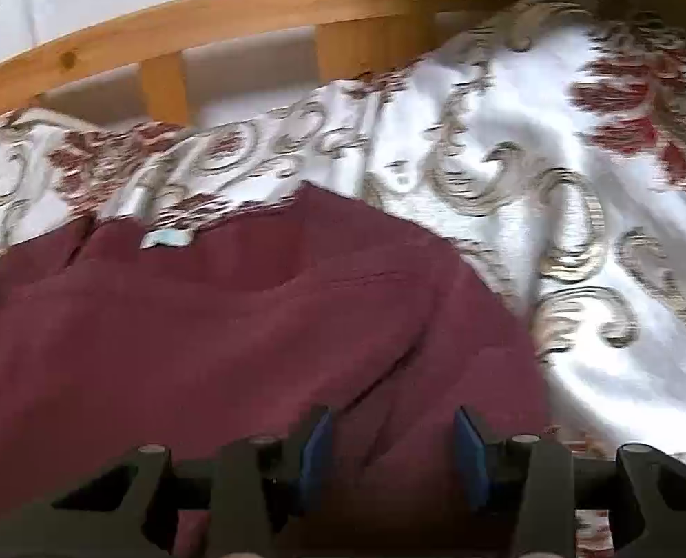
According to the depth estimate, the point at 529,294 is 23.3 cm from the camera.
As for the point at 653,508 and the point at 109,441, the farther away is the point at 109,441.
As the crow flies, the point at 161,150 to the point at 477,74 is 29.8 cm.
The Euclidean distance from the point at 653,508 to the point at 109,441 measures 23.4 cm.
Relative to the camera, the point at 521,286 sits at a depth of 24.2 cm.
